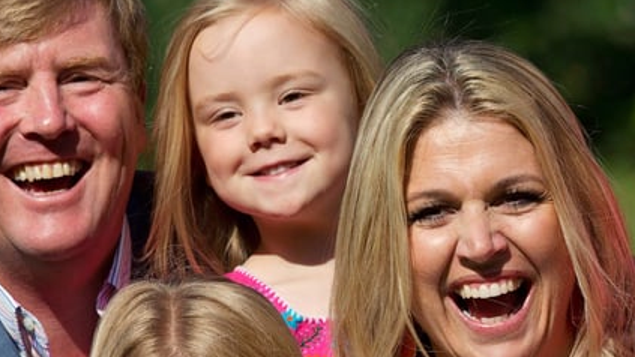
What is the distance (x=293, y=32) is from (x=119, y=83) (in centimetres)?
38

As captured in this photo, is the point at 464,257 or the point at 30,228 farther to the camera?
the point at 30,228

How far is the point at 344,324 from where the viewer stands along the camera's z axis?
6.78 m

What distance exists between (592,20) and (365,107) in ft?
81.5

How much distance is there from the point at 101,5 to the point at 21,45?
33 cm

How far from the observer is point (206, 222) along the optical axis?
8.13 m

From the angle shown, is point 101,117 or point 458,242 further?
point 101,117

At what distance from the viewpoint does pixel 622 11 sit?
3238 centimetres

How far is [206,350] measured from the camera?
6.56 meters

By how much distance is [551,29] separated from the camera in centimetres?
3206

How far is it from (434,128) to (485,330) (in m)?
0.37

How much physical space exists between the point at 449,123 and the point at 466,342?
0.39 meters

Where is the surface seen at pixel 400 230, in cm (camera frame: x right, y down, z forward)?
(14, 9, 657)

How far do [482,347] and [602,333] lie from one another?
28 centimetres

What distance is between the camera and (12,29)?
759 cm

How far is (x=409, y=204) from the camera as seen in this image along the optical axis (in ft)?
21.7

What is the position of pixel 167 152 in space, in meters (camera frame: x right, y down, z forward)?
(-0.31, -0.05, 7.92)

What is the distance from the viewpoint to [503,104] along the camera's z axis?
21.8 feet

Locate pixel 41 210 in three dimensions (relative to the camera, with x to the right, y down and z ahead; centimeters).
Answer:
(-56, 7, 767)

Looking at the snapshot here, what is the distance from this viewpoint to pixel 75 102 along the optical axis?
304 inches
